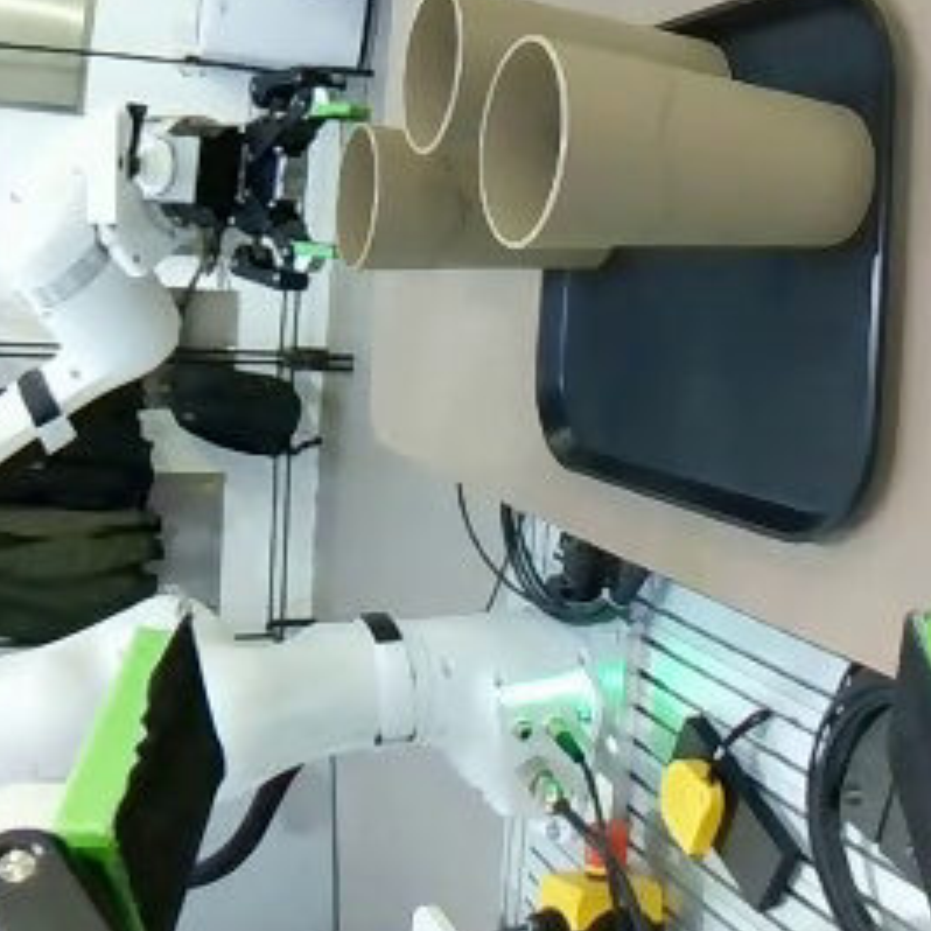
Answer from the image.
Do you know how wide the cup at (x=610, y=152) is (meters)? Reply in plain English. Edge to edge, the cup at (x=610, y=152) spans 0.071 m.
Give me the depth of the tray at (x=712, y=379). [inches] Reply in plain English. The tray at (x=712, y=379) appears at a camera distance of 25.9 in.
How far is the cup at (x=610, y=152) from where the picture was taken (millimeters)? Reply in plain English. The z-distance from the camera to the cup at (x=610, y=152) is 479 mm.
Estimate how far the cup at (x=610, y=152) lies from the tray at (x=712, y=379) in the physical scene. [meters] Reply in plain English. The distance from the tray at (x=712, y=379) to the cup at (x=610, y=152) is 0.215 m.
